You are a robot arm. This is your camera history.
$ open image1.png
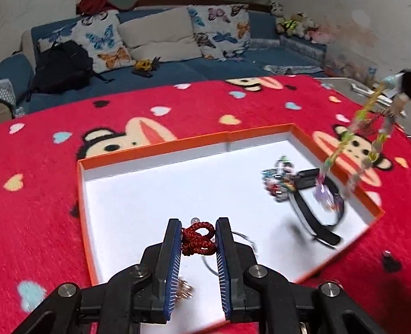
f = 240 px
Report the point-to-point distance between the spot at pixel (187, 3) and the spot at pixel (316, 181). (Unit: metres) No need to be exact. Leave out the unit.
2.3
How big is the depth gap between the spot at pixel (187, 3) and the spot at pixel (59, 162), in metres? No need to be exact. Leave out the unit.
1.6
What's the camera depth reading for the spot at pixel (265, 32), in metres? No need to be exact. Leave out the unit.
2.0
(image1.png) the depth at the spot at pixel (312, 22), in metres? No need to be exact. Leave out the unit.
1.8
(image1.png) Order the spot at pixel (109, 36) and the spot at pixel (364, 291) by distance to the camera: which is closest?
spot at pixel (364, 291)
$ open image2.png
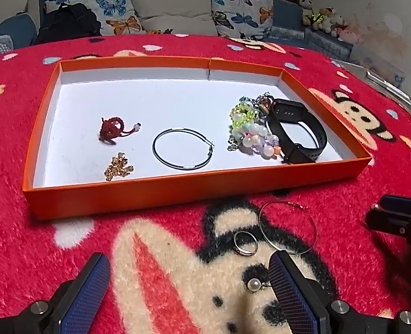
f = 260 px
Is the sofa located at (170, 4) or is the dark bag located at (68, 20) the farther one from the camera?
sofa
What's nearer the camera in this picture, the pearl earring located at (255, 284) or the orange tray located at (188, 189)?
pearl earring
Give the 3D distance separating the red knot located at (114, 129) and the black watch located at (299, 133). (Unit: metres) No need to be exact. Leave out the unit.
0.2
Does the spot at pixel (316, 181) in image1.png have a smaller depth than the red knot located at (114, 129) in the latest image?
no
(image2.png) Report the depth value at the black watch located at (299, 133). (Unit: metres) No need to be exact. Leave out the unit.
0.3
